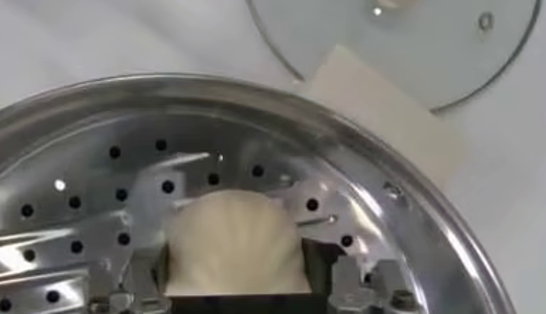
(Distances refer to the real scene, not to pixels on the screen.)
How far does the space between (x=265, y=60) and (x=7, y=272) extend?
26.7cm

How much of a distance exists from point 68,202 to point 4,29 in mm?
220

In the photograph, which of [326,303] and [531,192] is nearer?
[326,303]

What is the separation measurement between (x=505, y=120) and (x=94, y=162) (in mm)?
379

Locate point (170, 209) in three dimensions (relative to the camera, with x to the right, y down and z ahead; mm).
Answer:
(-56, 28, 249)

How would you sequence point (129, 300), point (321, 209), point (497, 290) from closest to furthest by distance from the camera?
point (129, 300) → point (497, 290) → point (321, 209)

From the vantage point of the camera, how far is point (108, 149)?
0.232 metres

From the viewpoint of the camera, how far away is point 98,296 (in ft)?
0.512

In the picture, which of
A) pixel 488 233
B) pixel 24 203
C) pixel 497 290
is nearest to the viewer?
pixel 497 290

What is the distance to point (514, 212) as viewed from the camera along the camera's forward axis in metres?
0.453

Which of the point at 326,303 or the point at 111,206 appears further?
the point at 111,206

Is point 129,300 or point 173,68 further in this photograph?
point 173,68

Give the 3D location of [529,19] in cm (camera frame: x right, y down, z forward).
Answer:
(23.7, -12.8, 45.6)

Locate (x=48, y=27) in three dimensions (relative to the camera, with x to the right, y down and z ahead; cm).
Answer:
(-18.8, -10.8, 37.3)

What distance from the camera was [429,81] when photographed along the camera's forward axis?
1.437ft

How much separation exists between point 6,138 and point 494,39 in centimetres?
41.7

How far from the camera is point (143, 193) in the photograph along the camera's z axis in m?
0.243

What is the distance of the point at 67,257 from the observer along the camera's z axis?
0.772ft

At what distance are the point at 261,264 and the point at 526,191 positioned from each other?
0.331 meters

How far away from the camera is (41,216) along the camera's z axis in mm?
229

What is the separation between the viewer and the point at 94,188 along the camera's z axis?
0.234 m

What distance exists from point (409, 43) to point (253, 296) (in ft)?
1.101

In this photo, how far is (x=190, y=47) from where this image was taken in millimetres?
396
